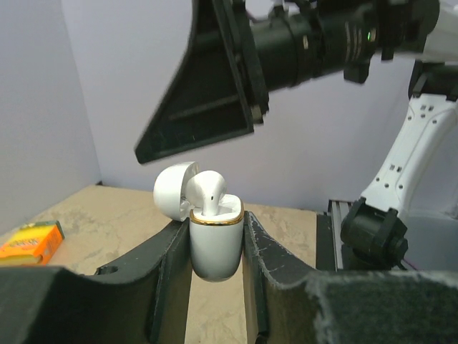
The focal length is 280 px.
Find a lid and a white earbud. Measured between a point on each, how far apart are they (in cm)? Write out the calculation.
Lid: at (170, 201), depth ≈ 10.7 cm
White earbud: at (207, 188), depth ≈ 11.3 cm
Gap across the image ≈ 1.5 cm
Depth gap = 11.3 - 10.7 = 0.6 cm
Straight-line distance = sqrt(gap across the image^2 + depth gap^2) = sqrt(1.5^2 + 0.6^2) = 1.6 cm
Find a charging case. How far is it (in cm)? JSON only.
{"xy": [215, 236], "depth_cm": 10.8}
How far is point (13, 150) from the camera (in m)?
0.650
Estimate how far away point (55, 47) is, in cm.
72.9
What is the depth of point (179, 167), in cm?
11.7
